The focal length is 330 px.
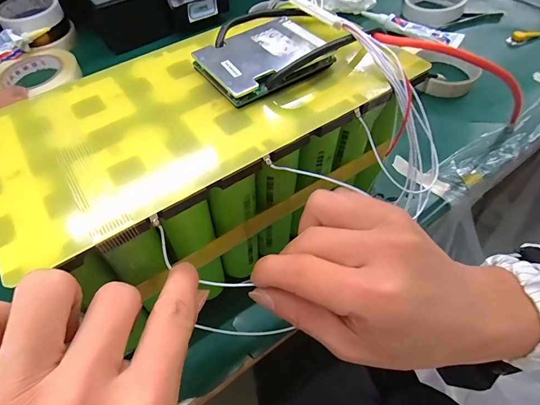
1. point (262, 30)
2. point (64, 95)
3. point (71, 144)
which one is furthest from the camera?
point (262, 30)

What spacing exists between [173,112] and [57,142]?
2.79 inches

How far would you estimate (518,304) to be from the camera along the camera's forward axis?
0.677 ft

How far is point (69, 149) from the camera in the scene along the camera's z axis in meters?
0.186

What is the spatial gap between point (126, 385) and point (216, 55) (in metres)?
0.198

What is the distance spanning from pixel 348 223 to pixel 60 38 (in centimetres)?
55.8

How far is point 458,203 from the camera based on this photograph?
349 millimetres

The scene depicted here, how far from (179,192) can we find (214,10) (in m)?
0.469

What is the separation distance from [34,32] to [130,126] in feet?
1.357

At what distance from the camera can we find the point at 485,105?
1.439ft

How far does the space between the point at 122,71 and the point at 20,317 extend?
0.181 m

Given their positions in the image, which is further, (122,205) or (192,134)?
(192,134)

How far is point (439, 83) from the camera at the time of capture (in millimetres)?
434

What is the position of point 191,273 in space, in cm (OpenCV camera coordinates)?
(-4.2, 3.7, 17.3)

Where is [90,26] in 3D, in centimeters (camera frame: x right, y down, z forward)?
(-29.9, -29.1, 53.3)

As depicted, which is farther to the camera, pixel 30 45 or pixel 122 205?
pixel 30 45

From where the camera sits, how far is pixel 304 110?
20.8 centimetres

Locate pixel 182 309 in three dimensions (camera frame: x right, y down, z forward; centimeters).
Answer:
(-4.0, 4.9, 15.1)

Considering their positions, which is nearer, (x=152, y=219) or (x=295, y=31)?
(x=152, y=219)

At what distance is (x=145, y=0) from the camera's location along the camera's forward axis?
1.654 feet

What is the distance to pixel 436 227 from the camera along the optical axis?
14.75 inches

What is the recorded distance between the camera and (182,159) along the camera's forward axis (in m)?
0.183

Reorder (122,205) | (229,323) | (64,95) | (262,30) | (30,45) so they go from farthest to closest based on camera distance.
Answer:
(30,45), (229,323), (262,30), (64,95), (122,205)
